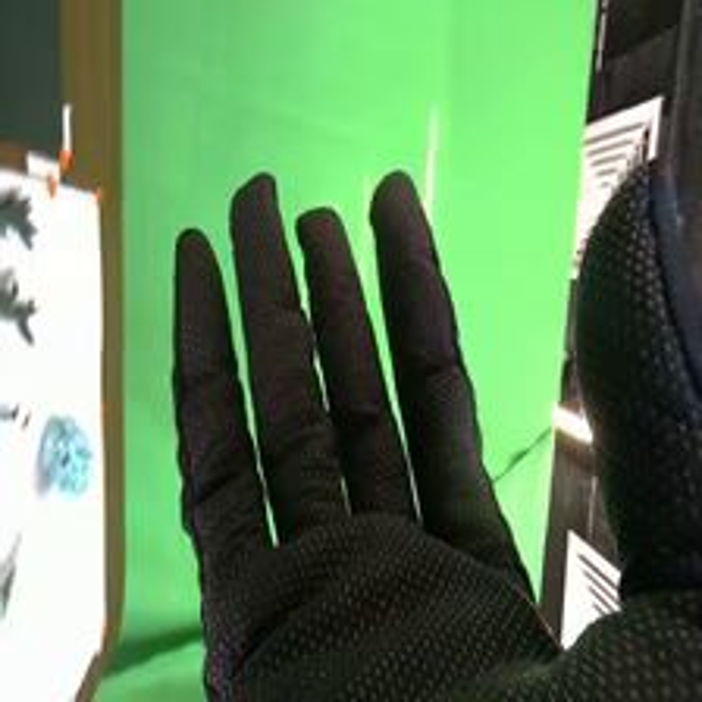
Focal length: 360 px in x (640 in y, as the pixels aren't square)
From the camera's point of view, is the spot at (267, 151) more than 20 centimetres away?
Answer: yes
